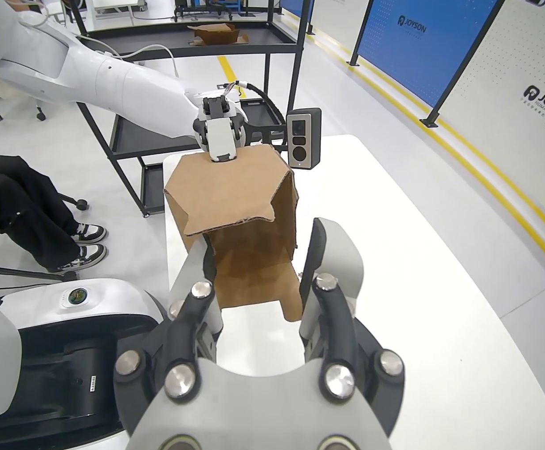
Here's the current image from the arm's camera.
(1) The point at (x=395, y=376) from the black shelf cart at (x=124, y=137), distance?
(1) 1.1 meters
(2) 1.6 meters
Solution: 1
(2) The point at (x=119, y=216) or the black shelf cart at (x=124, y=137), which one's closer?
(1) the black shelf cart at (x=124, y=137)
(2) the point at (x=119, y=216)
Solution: 1
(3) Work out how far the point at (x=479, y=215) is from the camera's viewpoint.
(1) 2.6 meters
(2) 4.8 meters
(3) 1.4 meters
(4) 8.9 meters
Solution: 3
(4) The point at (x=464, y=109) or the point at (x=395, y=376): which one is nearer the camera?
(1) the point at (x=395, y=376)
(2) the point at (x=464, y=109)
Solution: 1
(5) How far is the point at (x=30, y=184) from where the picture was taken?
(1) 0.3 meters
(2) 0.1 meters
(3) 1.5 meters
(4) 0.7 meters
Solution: 4
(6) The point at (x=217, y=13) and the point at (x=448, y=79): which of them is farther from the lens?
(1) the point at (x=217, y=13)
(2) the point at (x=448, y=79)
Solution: 1
